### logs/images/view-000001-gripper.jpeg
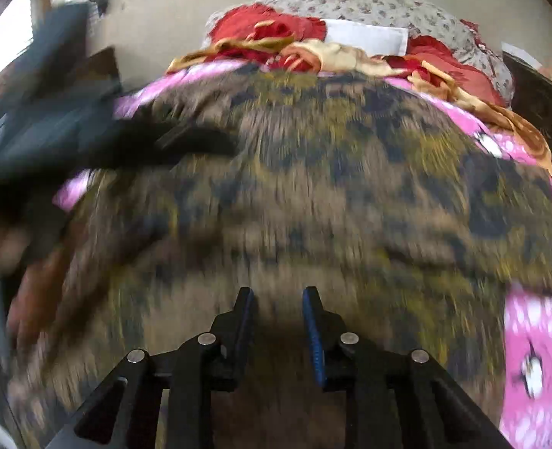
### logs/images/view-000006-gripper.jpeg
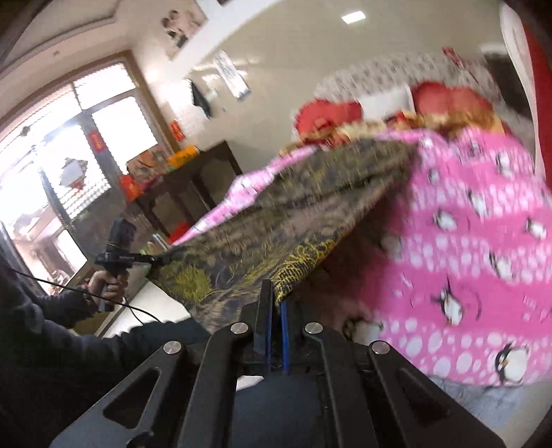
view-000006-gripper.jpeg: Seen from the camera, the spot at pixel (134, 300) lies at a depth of 1.959 m.
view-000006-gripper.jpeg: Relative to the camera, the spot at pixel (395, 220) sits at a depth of 0.307 m.
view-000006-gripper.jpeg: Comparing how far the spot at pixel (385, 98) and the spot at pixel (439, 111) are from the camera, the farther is the spot at pixel (385, 98).
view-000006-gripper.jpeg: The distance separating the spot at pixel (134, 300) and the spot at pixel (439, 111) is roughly 3.027 m.
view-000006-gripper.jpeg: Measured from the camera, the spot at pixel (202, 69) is 1.644 m away.
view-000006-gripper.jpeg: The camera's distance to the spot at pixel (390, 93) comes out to 0.816 m.
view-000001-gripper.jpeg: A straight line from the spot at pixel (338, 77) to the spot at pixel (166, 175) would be 0.213 m long.
